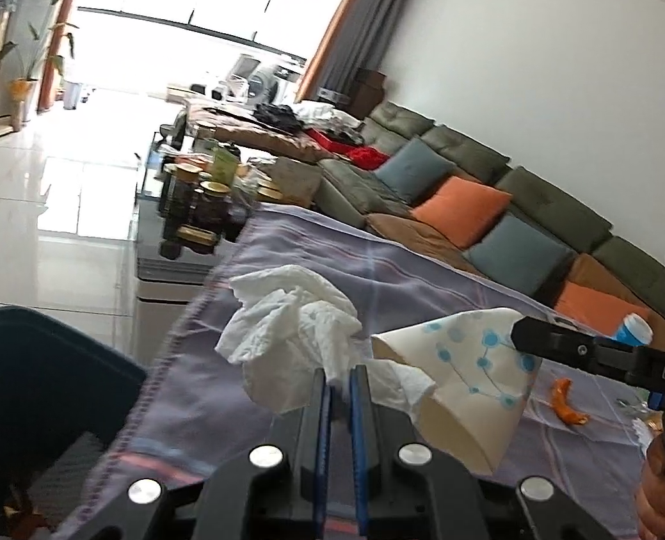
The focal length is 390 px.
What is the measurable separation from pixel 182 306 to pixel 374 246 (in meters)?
0.55

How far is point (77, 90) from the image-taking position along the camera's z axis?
285.4 cm

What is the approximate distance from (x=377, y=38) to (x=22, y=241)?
3582mm

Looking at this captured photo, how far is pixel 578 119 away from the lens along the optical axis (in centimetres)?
186.0

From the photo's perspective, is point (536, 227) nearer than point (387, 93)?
Yes

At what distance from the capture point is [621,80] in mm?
1605

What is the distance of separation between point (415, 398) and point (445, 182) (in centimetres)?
232.2

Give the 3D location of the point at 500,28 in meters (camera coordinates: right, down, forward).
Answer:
(1.254, -1.846, 2.387)

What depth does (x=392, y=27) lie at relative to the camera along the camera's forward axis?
3464 mm

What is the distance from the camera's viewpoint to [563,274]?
1.60 m

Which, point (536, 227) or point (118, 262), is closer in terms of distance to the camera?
point (118, 262)

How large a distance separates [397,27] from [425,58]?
725mm

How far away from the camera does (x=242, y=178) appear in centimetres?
116.4

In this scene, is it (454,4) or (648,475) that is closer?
(648,475)

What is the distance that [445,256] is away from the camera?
1.72 meters

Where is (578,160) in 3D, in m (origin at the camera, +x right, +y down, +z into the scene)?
(1.384, -0.628, 1.859)

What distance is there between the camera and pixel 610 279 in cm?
142.9

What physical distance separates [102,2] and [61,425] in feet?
16.78

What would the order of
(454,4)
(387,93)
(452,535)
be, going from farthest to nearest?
(387,93)
(454,4)
(452,535)

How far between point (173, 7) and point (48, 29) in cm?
214.7

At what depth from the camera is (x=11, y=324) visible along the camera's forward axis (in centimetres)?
23.8

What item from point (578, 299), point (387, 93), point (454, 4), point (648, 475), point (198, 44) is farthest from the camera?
point (198, 44)

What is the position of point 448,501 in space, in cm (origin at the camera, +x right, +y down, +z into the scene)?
(2.2, 4.4, 6.3)
